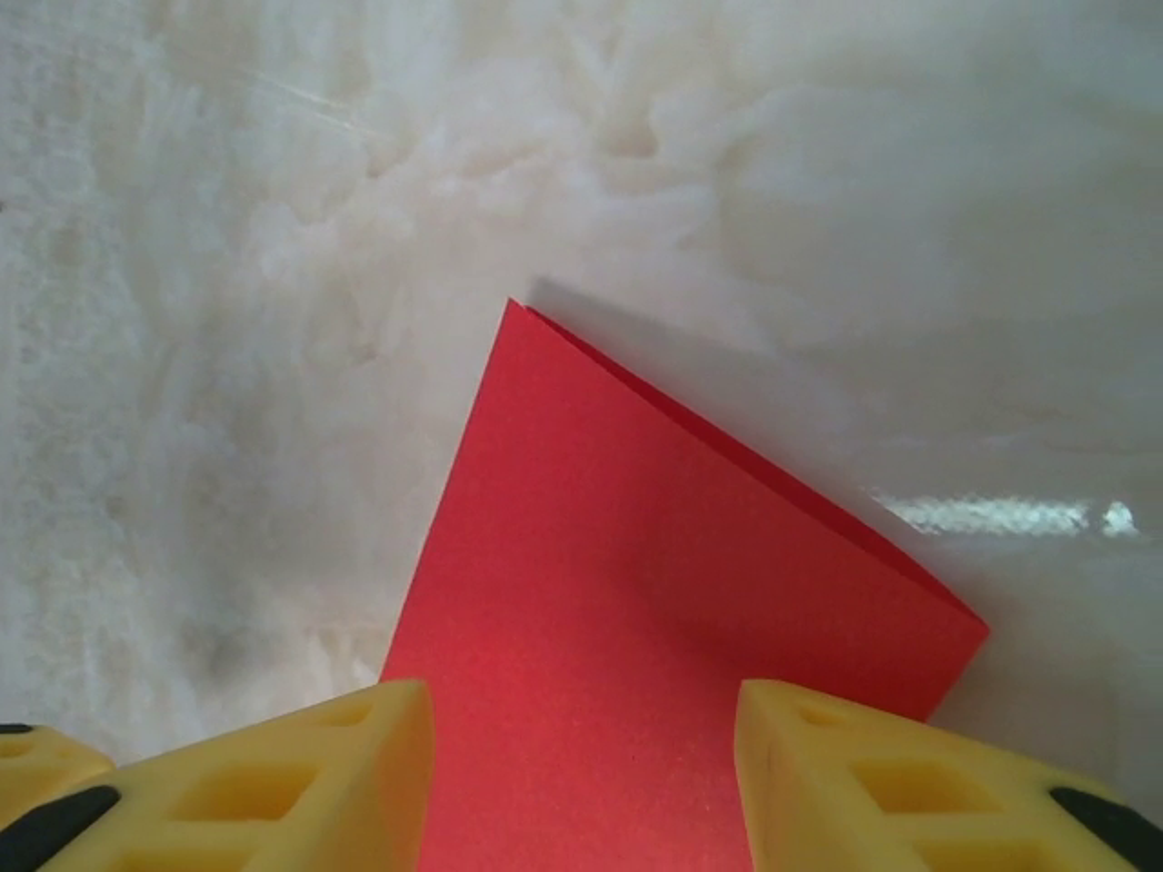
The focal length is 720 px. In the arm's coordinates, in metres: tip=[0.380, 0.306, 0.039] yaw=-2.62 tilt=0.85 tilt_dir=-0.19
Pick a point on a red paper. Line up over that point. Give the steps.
Red paper: at (624, 564)
Where the gripper would land: (681, 678)
Error right in the picture ≈ -0.011 m
Error up in the picture ≈ 0.017 m
Picture right, in the arm's axes = (cos(yaw), sin(yaw)) = (cos(-2.62), sin(-2.62)) = (-0.867, -0.498)
Picture up, in the arm's axes = (-sin(yaw), cos(yaw)) = (0.498, -0.867)
Move = error right × picture right + error up × picture up = -0.011 × (-0.867, -0.498) + 0.017 × (0.498, -0.867) = (0.018, -0.009) m
New position = tip + move = (0.380, 0.306) + (0.018, -0.009) = (0.398, 0.297) m
Distance to move = √(0.018² + (-0.009)²) = 0.02012 m
Lined up before the move (within 0.02 m)? 0.02012 ≥ 0.02, so no
